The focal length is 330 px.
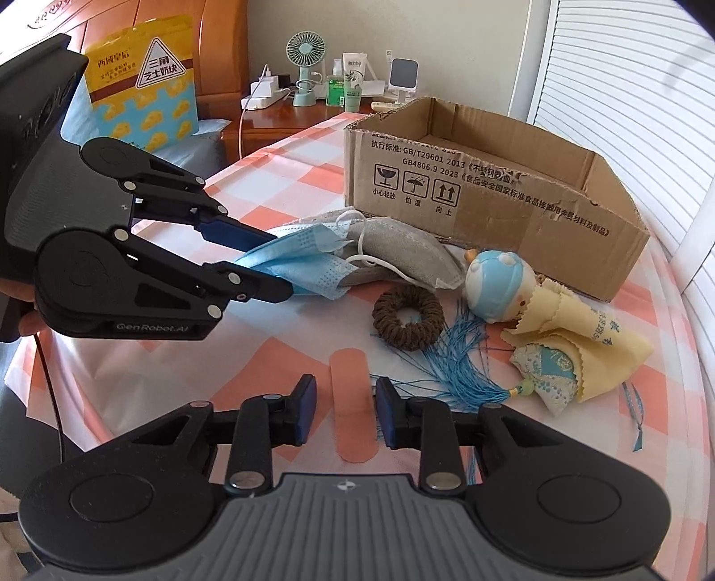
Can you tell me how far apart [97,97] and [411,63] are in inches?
27.88

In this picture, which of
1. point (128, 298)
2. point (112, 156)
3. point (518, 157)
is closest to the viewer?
point (128, 298)

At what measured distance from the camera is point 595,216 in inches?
7.08

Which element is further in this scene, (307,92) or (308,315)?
(307,92)

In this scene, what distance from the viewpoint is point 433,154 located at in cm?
21.6

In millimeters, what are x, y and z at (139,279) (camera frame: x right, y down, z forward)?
(-84, -11, 117)

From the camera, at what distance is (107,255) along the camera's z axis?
111 millimetres

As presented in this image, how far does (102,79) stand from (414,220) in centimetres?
69.4

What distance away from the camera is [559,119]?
0.643 m

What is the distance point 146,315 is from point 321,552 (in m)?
0.107

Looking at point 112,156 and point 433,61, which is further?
point 433,61

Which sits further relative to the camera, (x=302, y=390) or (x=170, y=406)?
(x=170, y=406)

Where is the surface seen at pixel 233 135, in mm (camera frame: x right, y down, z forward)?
(-244, -371, 625)

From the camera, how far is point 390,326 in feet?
0.608

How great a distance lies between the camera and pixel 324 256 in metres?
0.192

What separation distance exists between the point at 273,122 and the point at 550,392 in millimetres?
722

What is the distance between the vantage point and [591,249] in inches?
7.74

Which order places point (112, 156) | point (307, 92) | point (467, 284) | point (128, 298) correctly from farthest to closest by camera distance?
point (307, 92) > point (467, 284) > point (112, 156) > point (128, 298)

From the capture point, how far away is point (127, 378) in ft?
0.547

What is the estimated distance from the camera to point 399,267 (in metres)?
0.207

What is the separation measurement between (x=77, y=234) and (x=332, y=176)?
278mm

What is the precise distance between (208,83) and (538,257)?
897mm

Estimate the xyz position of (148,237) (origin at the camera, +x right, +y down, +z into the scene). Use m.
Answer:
(-0.180, -0.063, 0.261)
